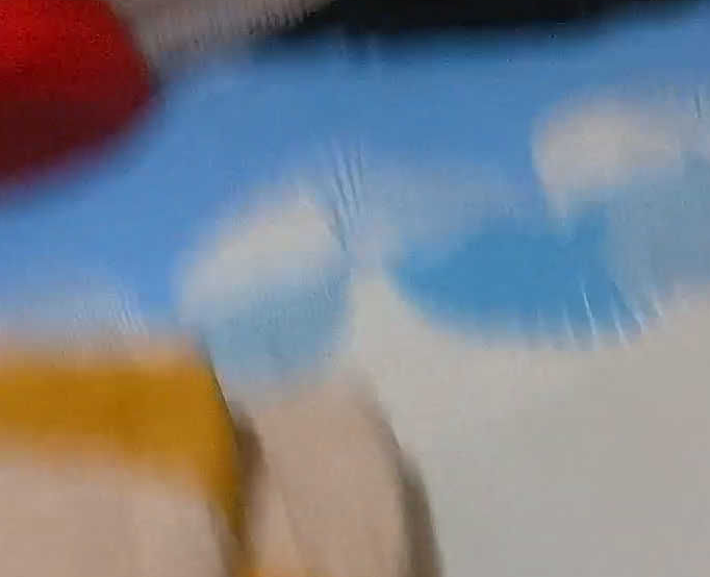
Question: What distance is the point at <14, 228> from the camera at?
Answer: The depth is 84.2 centimeters.

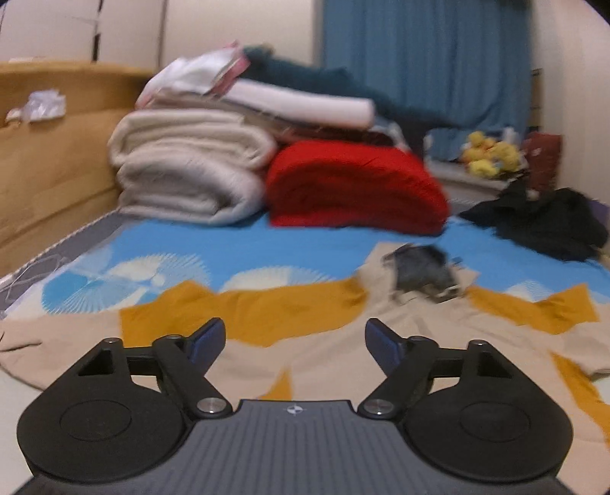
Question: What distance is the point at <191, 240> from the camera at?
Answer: The depth is 74.9 centimeters.

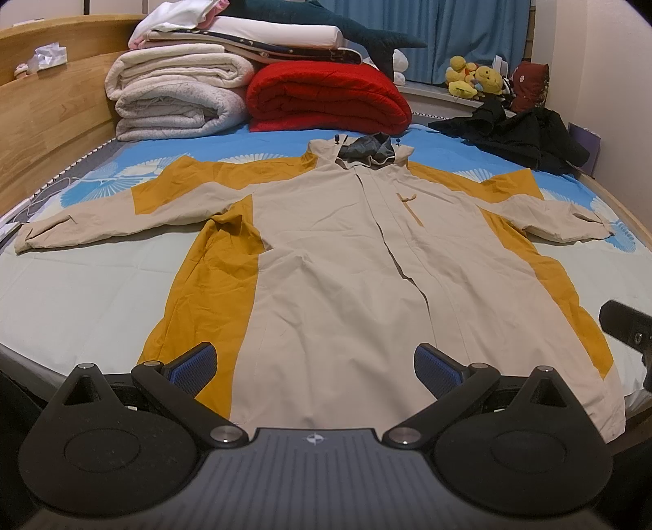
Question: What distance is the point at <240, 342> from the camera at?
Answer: The depth is 30.7 centimeters.

